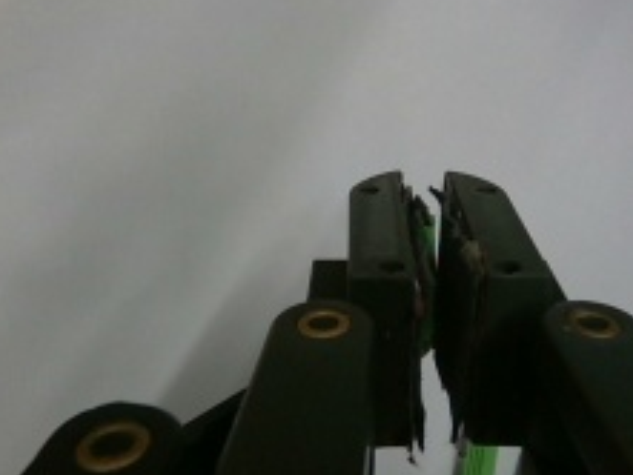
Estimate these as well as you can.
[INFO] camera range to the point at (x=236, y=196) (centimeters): 16.3
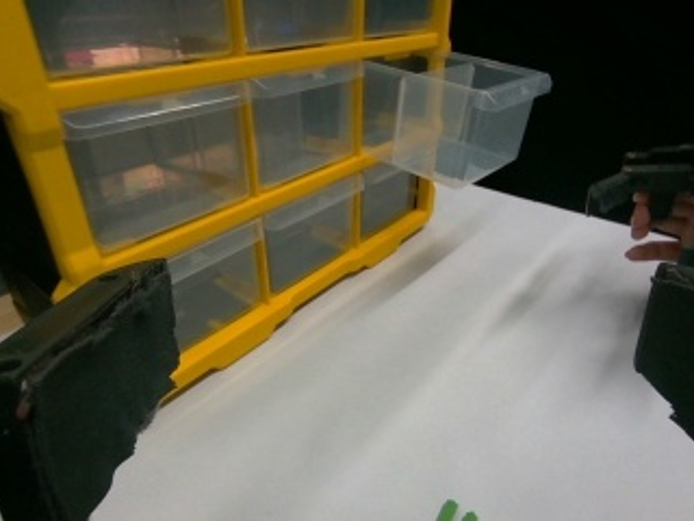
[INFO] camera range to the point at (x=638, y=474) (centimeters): 28.5
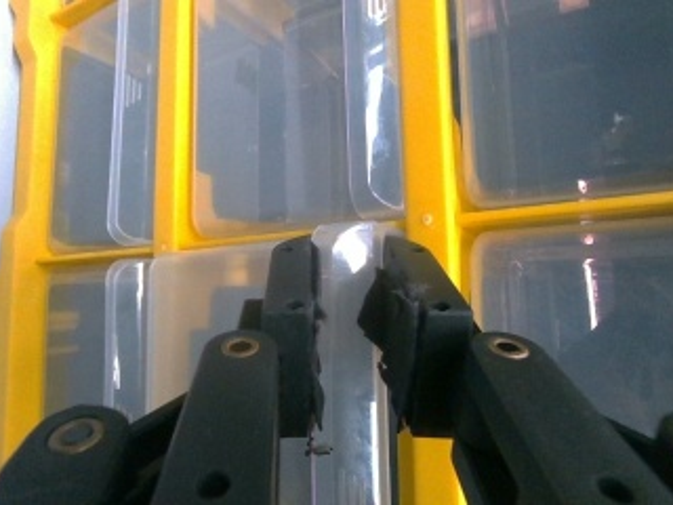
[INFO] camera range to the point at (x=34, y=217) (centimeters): 20.3
